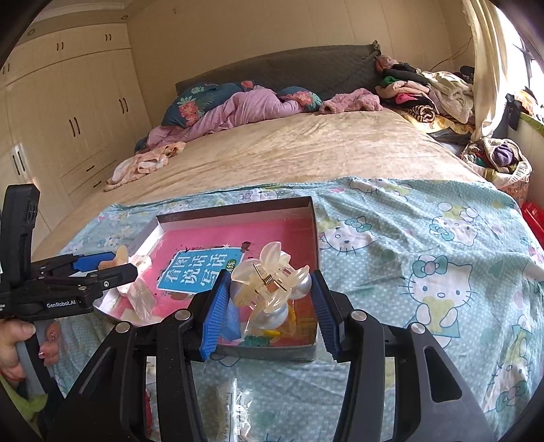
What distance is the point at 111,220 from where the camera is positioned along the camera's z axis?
1.641 ft

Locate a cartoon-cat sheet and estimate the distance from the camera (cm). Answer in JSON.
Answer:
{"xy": [425, 238], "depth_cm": 22.5}

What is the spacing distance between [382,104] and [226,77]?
1.49 metres

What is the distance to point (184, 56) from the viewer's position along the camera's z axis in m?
1.72

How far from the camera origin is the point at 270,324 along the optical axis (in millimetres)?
107

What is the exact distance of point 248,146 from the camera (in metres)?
0.80

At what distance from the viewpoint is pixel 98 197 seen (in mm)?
849

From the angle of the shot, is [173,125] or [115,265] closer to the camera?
[115,265]

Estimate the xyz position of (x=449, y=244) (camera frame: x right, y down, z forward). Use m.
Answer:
(0.247, 0.029, 0.207)

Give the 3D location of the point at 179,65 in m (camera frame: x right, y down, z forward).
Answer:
(-1.103, -1.900, 1.800)

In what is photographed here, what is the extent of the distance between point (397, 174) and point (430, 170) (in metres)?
0.11

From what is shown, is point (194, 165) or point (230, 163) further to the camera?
point (194, 165)

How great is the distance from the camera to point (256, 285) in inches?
3.95

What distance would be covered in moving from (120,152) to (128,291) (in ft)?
8.36

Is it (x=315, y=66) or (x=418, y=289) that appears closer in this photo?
(x=418, y=289)

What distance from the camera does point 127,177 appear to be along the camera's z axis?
0.90 m

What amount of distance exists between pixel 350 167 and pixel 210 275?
0.39 meters

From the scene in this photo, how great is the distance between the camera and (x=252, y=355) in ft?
0.50
